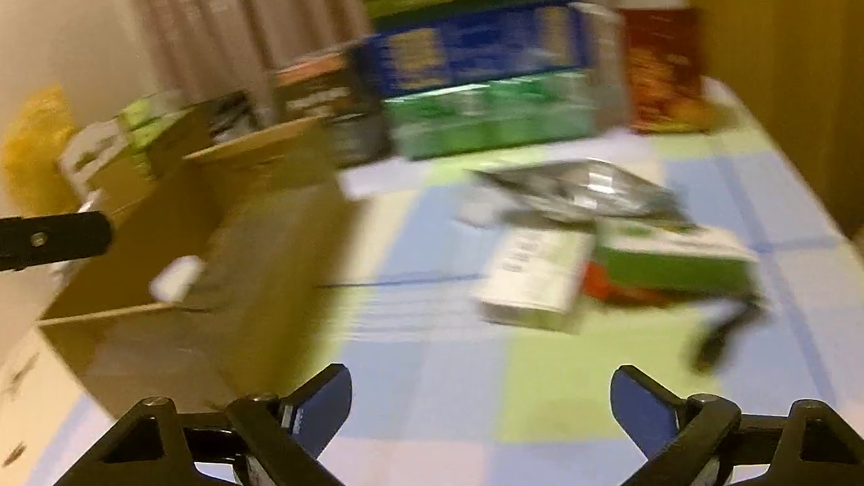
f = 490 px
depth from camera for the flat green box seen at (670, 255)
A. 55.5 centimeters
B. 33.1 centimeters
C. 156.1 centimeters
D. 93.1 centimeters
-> B
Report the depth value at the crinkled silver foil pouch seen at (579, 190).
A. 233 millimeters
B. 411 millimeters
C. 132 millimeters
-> B
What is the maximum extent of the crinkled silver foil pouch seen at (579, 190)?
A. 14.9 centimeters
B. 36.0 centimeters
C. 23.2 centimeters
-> A
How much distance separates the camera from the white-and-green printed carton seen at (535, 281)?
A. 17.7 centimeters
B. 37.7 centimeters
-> B
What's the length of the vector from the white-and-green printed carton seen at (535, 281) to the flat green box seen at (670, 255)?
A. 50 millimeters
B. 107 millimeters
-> B
